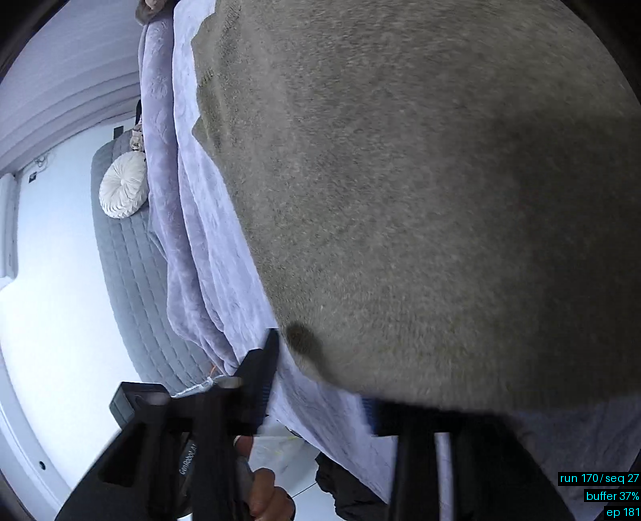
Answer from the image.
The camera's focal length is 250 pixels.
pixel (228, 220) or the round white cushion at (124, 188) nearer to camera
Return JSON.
{"estimate": "pixel (228, 220)"}
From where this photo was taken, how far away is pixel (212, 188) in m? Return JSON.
{"estimate_m": 0.256}
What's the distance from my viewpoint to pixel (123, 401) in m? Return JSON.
{"estimate_m": 0.141}
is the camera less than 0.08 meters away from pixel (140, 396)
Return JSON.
{"estimate": false}
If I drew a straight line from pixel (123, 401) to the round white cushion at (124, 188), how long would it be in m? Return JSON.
{"estimate_m": 1.224}
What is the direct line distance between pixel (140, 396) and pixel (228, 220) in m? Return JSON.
{"estimate_m": 0.198}
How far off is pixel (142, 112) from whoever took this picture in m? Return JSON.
{"estimate_m": 0.345}
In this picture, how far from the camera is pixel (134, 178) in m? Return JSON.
{"estimate_m": 0.912}
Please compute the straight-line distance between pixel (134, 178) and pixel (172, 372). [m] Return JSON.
{"estimate_m": 0.968}
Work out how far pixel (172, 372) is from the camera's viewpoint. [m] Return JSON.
{"estimate_m": 0.976}
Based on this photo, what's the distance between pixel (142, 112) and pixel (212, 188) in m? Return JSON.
{"estimate_m": 0.360}
